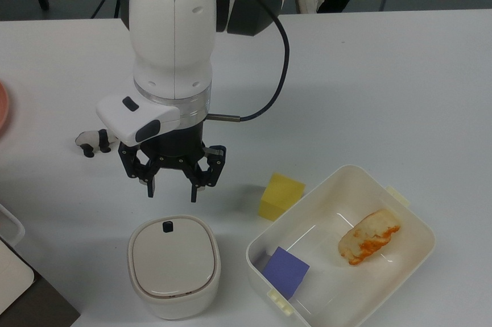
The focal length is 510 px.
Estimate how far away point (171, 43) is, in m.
0.482
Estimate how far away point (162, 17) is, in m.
0.463
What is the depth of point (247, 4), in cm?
54.8
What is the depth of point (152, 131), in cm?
55.7
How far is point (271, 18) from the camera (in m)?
0.575
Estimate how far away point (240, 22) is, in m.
0.568
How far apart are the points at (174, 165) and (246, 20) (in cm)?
21.2
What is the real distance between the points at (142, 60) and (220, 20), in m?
0.109
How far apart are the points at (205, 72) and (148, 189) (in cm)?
23.7
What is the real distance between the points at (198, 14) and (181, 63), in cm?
5.3
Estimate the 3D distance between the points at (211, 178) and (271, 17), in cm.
22.4
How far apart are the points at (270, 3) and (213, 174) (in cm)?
23.3
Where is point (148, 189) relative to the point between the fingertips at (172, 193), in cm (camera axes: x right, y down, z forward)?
-3.2, -0.6, -2.3
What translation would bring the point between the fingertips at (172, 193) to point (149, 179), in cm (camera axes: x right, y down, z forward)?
-2.7, -2.0, -4.4
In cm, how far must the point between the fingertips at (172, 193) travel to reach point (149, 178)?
5.7
